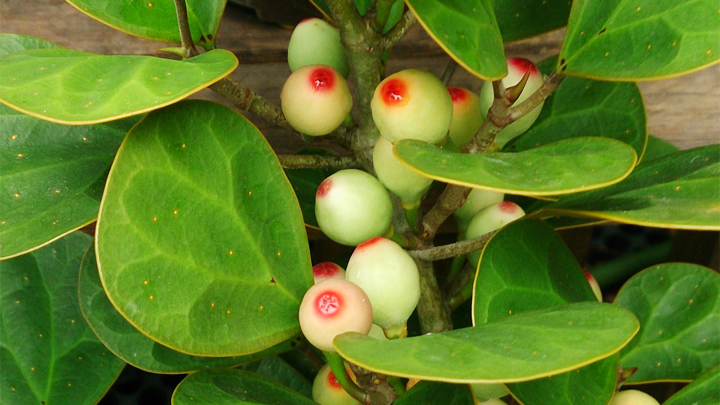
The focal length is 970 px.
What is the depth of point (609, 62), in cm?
16.8
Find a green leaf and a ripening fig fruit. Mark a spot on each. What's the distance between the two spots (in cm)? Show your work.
Green leaf: pixel (500, 345), depth ≈ 14.0 cm
Ripening fig fruit: pixel (386, 281), depth ≈ 16.6 cm
Gap across the image ≈ 1.7 cm
Depth gap = 16.6 - 14.0 = 2.6 cm
Distance = √(gap across the image² + depth gap²) = √(1.7² + 2.6²) = 3.1 cm
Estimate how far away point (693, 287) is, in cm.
21.5
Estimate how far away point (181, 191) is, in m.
0.165
